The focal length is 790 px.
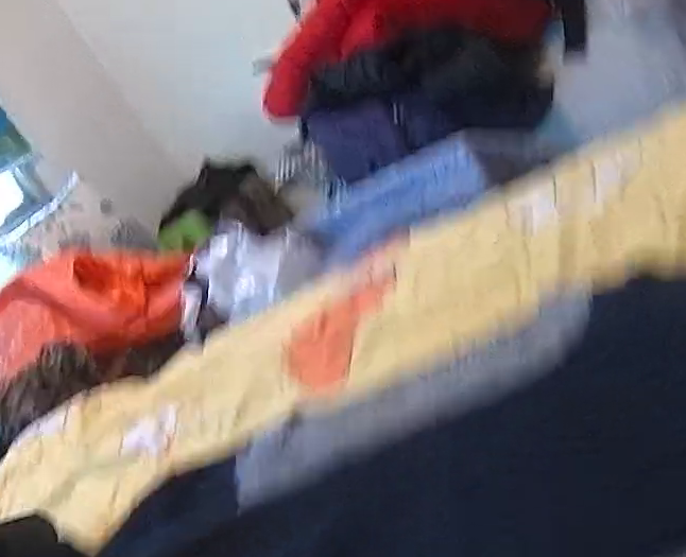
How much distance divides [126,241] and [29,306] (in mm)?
1384

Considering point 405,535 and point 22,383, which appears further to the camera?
point 22,383

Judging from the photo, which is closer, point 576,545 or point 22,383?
point 576,545

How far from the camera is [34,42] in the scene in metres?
2.819

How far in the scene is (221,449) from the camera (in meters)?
0.486

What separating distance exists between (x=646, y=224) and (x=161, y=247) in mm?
2286

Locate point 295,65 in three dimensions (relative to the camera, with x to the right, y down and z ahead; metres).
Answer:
(-0.115, -0.508, 1.830)

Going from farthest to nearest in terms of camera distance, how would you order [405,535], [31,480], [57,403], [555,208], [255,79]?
1. [255,79]
2. [57,403]
3. [31,480]
4. [555,208]
5. [405,535]

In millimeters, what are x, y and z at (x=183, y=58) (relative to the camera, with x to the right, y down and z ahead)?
(-593, -827, 2828)

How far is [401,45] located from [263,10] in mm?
1136

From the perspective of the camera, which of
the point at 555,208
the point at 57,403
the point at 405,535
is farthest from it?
the point at 57,403

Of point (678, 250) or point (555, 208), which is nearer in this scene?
point (678, 250)

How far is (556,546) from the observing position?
20.8 centimetres

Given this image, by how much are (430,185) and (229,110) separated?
2.134 metres

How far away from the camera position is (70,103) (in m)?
2.849

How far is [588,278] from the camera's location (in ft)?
1.236

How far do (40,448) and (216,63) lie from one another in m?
2.240

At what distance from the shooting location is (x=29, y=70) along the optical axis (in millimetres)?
2754

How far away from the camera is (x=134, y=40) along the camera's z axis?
2873 mm

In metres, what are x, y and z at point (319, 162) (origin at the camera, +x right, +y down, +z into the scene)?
(-0.054, -0.258, 1.748)

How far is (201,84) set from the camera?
2849 mm

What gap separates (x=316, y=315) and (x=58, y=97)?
2563 mm

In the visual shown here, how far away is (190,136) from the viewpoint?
298.7 cm
